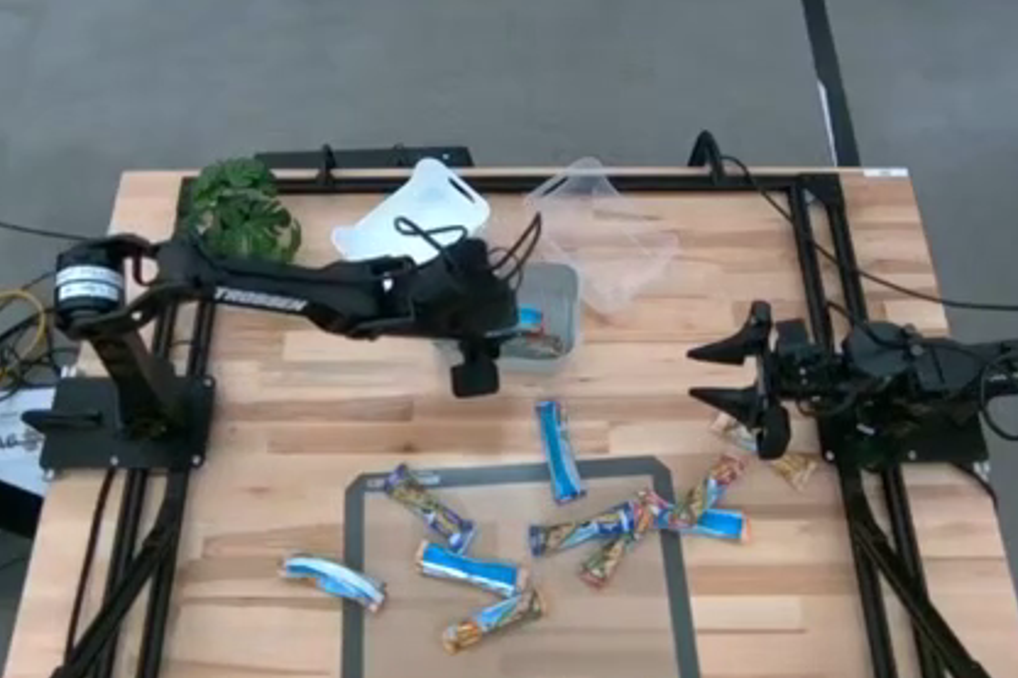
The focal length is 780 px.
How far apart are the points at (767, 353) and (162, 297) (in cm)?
63.5
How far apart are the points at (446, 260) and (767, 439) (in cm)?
38.3
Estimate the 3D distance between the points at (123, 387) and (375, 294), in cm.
31.3
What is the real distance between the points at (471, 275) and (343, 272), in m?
0.13
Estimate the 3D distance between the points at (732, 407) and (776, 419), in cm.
6.6
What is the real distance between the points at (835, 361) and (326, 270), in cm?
55.8
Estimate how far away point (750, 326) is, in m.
0.89
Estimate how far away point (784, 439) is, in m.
0.81
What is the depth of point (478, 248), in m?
0.94
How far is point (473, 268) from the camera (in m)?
0.82
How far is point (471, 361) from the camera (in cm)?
92.6
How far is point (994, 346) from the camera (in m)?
0.85
